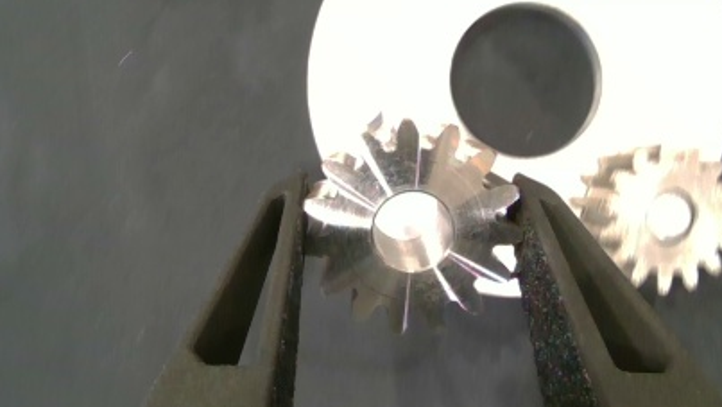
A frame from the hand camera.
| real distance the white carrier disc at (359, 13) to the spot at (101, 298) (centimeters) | 13.1 |
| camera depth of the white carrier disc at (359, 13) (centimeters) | 18.9 |
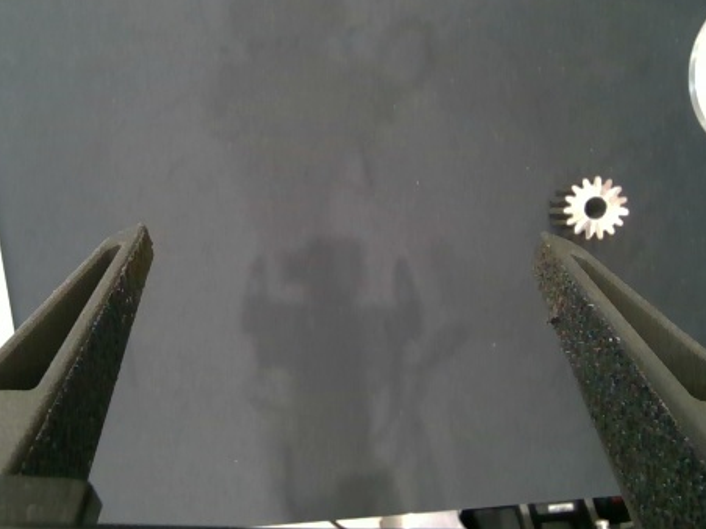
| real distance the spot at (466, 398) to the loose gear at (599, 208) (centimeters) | 16.6 |
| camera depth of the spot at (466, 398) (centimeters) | 39.6 |
